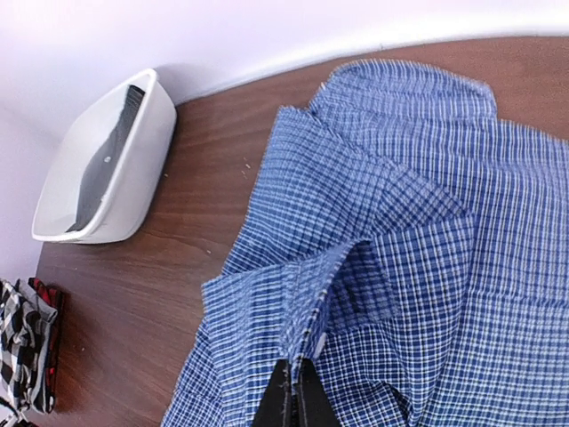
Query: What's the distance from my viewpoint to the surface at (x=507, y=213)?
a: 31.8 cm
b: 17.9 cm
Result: b
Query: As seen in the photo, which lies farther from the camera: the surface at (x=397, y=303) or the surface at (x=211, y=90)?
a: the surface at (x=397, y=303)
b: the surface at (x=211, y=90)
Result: b
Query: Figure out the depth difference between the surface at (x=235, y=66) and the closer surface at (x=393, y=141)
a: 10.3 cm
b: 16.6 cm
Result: b
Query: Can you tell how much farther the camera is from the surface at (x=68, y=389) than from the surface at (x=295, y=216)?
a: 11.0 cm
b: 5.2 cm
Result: a
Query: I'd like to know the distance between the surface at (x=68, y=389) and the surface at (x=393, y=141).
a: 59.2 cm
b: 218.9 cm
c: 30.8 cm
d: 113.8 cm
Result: a
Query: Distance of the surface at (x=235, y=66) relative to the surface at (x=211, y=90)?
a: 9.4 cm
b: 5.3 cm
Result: b
